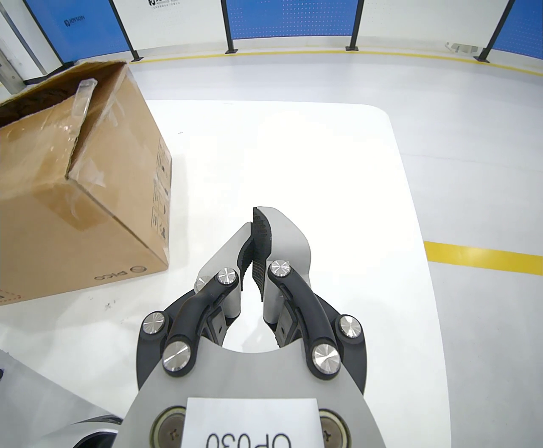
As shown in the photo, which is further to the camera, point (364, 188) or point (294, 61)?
point (294, 61)

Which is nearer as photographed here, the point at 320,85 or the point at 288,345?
the point at 288,345

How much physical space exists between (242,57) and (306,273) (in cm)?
292.3

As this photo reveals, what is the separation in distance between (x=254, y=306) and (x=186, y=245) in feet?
0.409

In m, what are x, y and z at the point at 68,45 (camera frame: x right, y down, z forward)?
(-2.666, -2.545, 2.661)

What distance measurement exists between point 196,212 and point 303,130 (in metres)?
0.268

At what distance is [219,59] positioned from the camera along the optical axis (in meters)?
2.327

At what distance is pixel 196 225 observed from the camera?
29.9 cm

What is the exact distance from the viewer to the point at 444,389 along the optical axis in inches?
6.40

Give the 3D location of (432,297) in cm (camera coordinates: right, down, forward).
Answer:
(19.4, 8.3, 20.7)

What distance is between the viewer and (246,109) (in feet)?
1.540

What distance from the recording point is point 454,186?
102.0cm

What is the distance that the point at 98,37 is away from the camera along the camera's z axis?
8.279 ft

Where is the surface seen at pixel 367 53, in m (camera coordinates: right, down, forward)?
(1.226, -1.830, 2.033)

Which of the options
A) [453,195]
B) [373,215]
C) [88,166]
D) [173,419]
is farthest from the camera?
[453,195]

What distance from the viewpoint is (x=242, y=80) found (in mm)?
1963

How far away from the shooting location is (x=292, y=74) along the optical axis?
6.285 feet

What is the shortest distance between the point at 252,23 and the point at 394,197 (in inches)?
113.34

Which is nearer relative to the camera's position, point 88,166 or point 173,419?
point 173,419

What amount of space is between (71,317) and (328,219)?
0.341 meters

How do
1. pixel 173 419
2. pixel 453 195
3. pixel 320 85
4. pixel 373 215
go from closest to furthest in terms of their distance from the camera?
pixel 173 419, pixel 373 215, pixel 453 195, pixel 320 85

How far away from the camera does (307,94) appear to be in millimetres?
1680

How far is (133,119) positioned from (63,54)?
440.3cm
